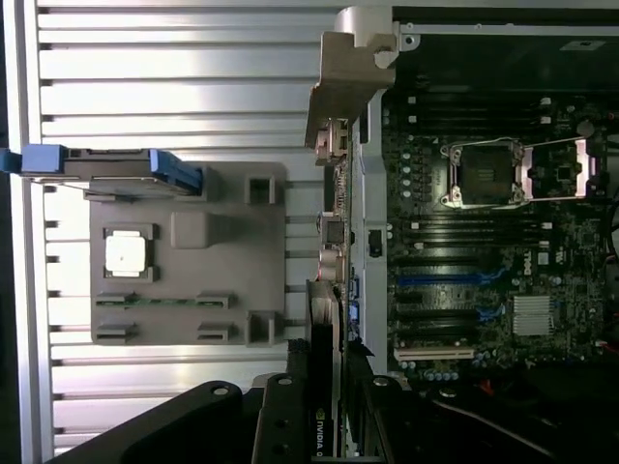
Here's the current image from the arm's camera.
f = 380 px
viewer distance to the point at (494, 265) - 43 cm
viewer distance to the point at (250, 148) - 44 cm
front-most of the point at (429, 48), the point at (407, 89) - the point at (429, 48)
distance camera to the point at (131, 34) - 43 cm
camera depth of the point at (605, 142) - 43 cm
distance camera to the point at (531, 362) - 43 cm
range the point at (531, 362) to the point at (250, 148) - 40 cm
